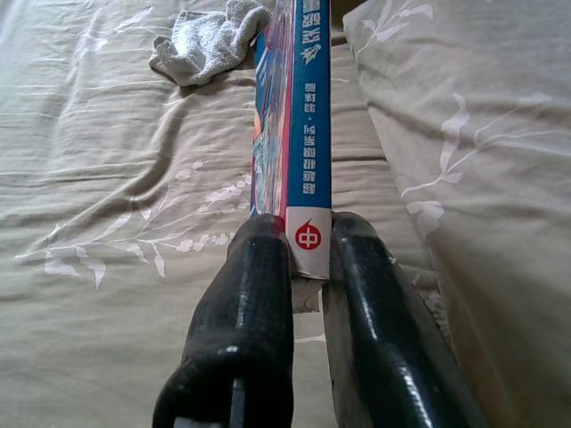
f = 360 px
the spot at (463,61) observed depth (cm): 31.5
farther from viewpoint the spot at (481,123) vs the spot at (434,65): spot at (434,65)
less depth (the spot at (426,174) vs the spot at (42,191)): spot at (426,174)
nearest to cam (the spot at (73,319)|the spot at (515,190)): spot at (515,190)
